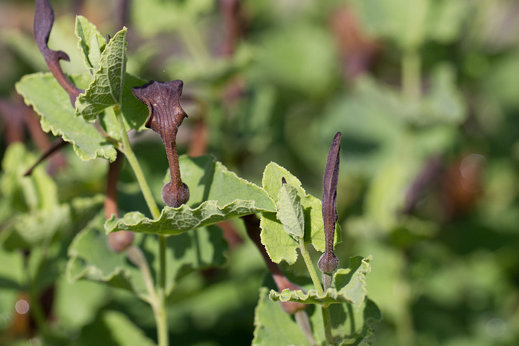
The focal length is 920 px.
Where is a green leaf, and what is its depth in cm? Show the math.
Pixel: (206, 190)
Edge pixels: (105, 229), (257, 185)
Size in pixels = √((257 − 105)² + (229 − 185)²) = 158 px
True size ≈ 3.7 cm
Depth = focal length × true size ÷ size in pixels = 920 × 3.7 ÷ 158 = 21.5 cm
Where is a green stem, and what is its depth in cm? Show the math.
Pixel: (136, 166)
Edge pixels: (114, 107), (156, 219)
Size in pixels = √((156 − 114)² + (219 − 107)²) = 120 px
True size ≈ 2.8 cm
Depth = focal length × true size ÷ size in pixels = 920 × 2.8 ÷ 120 = 21.5 cm
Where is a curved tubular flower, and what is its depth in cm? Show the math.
Pixel: (330, 211)
Edge pixels: (326, 289), (338, 132)
Size in pixels = √((338 − 326)² + (289 − 132)²) = 157 px
True size ≈ 3.4 cm
Depth = focal length × true size ÷ size in pixels = 920 × 3.4 ÷ 157 = 19.9 cm
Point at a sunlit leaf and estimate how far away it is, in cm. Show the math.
Pixel: (63, 114)
Edge pixels: (26, 76), (111, 160)
Size in pixels = √((111 − 26)² + (160 − 76)²) = 120 px
True size ≈ 3.0 cm
Depth = focal length × true size ÷ size in pixels = 920 × 3.0 ÷ 120 = 23.0 cm
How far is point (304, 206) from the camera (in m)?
0.212
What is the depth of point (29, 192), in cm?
28.3
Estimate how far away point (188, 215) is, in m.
0.210
